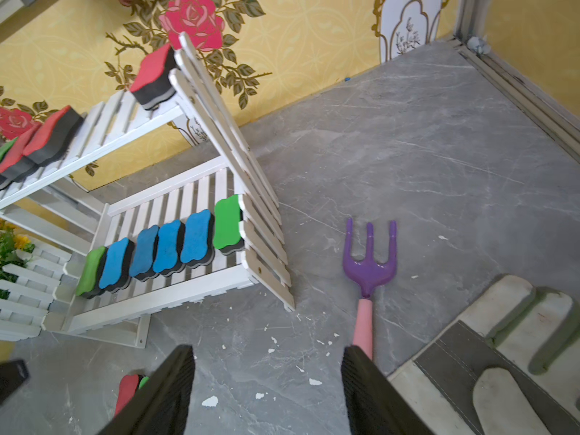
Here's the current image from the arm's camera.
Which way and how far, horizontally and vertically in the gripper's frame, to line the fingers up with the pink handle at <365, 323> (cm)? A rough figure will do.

Right 13cm and down 16cm

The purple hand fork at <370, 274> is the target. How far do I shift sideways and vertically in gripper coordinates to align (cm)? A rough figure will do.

Right 15cm and down 13cm

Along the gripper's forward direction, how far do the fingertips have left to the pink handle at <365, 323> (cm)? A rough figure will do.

Around 16cm

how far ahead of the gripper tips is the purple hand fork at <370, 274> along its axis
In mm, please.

Around 214mm

